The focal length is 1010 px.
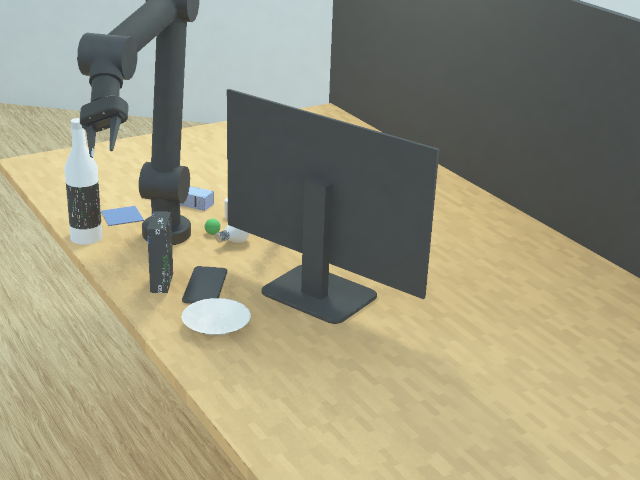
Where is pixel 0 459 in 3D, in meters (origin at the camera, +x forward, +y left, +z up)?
(2.895, 0.919, -0.631)

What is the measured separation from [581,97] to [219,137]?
115.0 centimetres

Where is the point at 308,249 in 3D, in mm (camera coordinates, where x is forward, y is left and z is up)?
(2169, 25, -20)

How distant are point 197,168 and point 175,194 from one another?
496 millimetres

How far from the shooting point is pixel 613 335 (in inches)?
83.86

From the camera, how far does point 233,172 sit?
7.427 feet

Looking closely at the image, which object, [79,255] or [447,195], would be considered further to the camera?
[447,195]

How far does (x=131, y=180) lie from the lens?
2764 mm

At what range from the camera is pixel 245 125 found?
86.25 inches

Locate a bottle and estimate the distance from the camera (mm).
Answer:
(82, 190), 2354 mm

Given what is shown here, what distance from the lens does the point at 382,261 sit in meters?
2.09

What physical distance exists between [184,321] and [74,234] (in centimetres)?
48.9

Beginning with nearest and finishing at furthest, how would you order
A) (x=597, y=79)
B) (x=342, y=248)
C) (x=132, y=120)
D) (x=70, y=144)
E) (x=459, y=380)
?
(x=459, y=380) < (x=342, y=248) < (x=597, y=79) < (x=70, y=144) < (x=132, y=120)

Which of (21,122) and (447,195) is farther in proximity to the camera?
(21,122)

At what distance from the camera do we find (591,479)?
1.71m

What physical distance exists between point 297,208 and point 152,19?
1.712 feet

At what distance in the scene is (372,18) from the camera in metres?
3.08

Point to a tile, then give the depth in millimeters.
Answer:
(122, 215), 2558 millimeters

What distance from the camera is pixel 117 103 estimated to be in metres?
2.03
